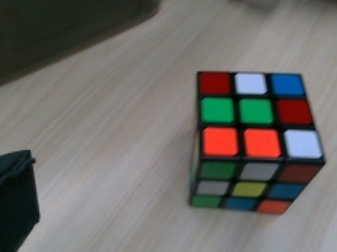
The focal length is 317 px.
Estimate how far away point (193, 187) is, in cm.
16.9
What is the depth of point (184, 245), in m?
0.17
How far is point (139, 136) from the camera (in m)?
0.21
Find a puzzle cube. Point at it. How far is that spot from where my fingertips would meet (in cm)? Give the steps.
Where the fingertips would meet: at (190, 164), depth ≈ 11.2 cm
Puzzle cube: at (255, 143), depth ≈ 14.3 cm
Ahead = object depth − fingertip depth = 14.3 − 11.2 = 3.1 cm
Right of the fingertips ≈ 3.2 cm
Down from the fingertips ≈ -0.7 cm
Straight-line distance = √(ahead² + right² + down²) = √(3.1² + 3.2² + (-0.7)²) = 4.5 cm
